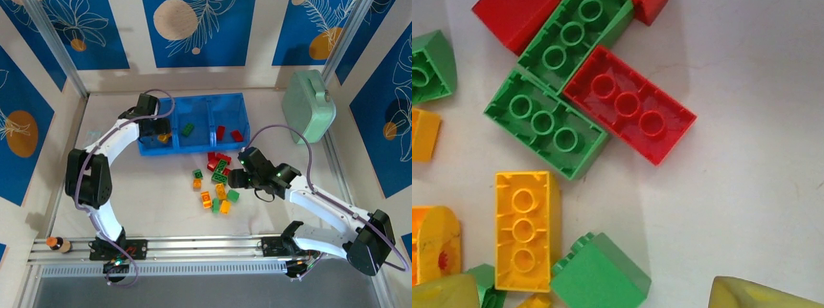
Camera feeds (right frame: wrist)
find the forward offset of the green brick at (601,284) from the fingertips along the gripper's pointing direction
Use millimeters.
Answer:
66 millimeters
